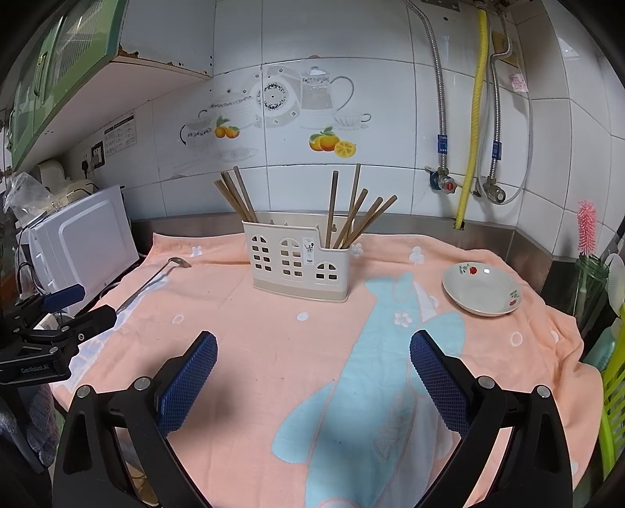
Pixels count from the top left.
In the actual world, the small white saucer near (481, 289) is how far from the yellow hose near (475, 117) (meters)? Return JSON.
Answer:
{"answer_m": 0.363}
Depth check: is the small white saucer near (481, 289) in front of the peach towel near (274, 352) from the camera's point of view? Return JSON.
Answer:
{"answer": false}
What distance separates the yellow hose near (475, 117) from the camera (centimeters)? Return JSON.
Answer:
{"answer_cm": 33.2}
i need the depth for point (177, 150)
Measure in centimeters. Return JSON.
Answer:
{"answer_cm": 50.5}
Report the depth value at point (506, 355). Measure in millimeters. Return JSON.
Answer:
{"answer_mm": 271}
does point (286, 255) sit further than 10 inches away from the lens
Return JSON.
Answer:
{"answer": true}
